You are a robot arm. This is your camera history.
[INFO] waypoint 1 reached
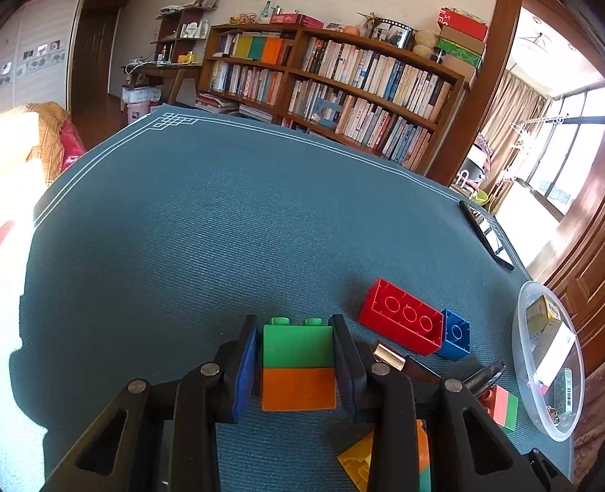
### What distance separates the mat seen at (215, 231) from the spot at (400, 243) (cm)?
18.5 centimeters.

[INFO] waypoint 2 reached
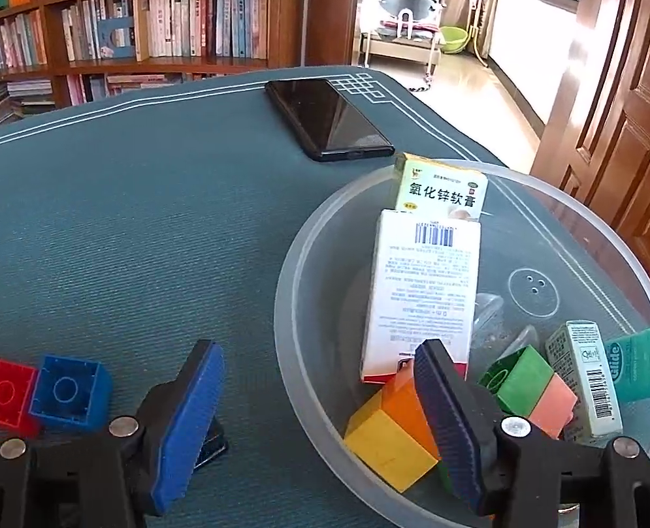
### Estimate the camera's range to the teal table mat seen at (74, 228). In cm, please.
23.6 centimeters.

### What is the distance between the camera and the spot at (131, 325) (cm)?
19.1 centimeters.

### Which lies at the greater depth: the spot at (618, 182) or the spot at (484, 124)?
The spot at (484, 124).

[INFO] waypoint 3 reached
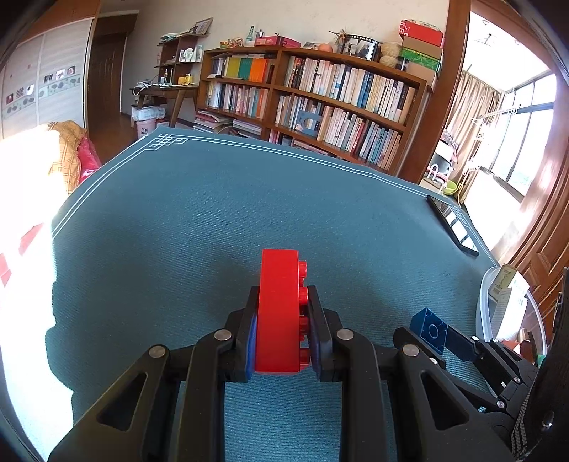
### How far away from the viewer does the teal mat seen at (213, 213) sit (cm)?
22.5 centimeters.

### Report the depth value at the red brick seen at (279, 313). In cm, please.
9.5 centimeters.

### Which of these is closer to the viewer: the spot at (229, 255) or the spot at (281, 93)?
The spot at (229, 255).

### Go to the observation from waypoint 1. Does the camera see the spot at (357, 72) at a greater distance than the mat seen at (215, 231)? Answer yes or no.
Yes.

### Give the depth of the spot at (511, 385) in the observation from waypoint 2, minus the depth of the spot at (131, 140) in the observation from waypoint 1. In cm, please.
-11.7 centimeters.

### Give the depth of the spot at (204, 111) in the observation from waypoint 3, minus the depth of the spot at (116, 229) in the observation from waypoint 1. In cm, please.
132.4 centimeters.

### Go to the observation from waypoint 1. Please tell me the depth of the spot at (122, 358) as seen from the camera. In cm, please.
10.0 centimeters.

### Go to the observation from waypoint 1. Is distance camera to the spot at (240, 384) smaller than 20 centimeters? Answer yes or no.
Yes.

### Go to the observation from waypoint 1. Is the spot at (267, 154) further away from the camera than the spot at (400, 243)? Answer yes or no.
Yes.

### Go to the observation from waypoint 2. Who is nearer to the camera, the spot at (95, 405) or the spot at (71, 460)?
The spot at (71, 460).

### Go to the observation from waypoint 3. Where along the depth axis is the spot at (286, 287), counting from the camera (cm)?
10.2 centimeters.

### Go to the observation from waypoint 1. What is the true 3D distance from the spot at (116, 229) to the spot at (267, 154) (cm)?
21.6 centimeters.

